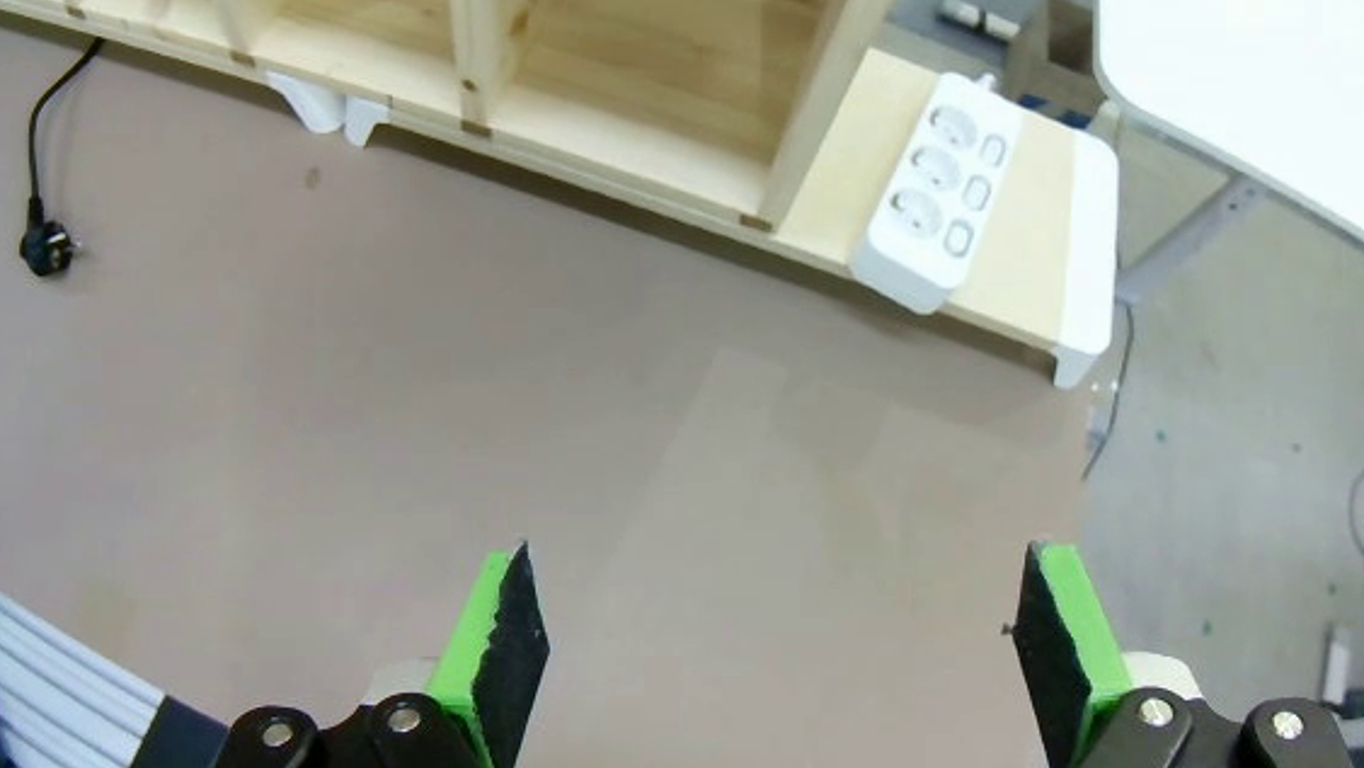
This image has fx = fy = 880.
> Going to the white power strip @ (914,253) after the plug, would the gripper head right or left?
right
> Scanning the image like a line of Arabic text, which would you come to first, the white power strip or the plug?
the white power strip
